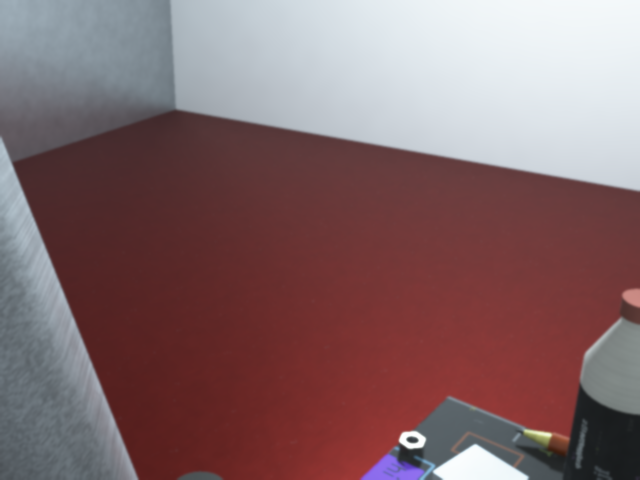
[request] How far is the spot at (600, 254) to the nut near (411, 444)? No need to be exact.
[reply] ~2.2 metres.
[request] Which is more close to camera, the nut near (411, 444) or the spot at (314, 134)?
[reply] The nut near (411, 444).
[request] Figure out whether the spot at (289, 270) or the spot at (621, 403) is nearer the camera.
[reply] The spot at (621, 403).
